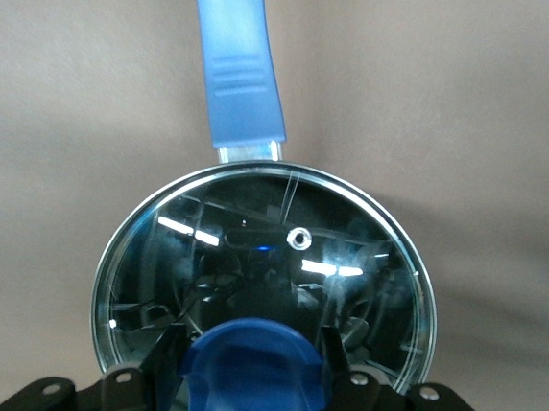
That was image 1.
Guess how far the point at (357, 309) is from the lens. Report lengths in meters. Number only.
0.169
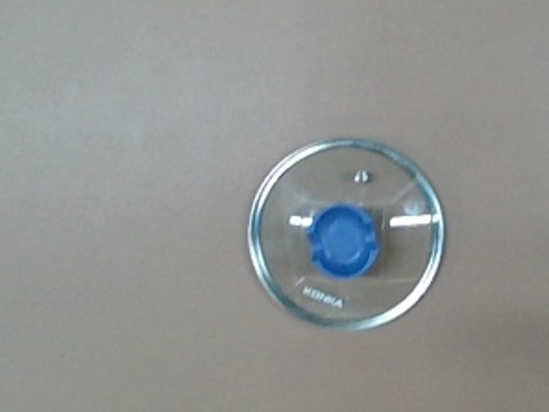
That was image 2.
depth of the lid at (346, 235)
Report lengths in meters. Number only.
0.582
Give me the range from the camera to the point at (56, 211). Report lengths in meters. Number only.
0.678
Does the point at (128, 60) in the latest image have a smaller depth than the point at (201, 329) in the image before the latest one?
No.
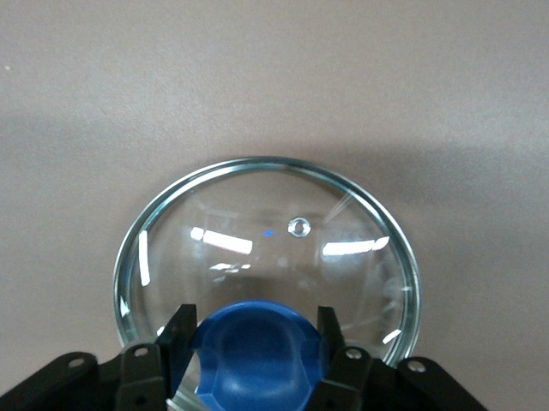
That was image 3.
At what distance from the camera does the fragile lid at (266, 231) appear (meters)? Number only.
0.185
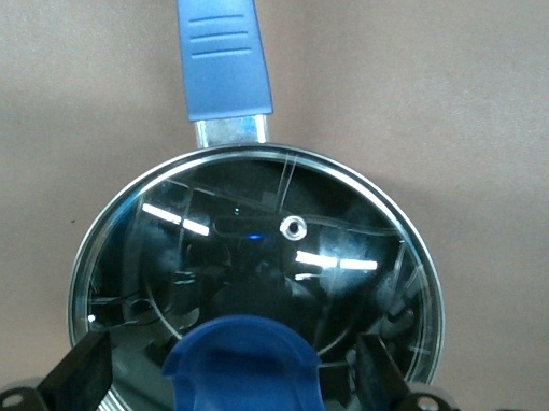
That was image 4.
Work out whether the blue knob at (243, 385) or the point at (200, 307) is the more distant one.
point at (200, 307)
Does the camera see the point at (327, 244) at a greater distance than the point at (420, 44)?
No.
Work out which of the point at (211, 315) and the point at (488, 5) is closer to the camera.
point at (211, 315)
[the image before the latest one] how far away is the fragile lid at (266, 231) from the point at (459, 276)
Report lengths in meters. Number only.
0.119
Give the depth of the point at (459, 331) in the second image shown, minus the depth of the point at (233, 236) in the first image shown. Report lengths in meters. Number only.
0.462
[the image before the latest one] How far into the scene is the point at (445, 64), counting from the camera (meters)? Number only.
0.175
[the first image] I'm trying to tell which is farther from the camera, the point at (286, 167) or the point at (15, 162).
point at (15, 162)
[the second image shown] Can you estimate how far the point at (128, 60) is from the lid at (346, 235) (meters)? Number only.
0.255
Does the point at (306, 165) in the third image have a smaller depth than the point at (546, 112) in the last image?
Yes.
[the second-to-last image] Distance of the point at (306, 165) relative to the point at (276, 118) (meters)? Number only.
0.030
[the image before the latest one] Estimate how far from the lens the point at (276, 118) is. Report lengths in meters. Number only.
0.182
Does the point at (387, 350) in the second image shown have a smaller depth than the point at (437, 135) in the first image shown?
No.
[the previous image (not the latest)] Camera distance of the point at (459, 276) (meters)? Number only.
0.197
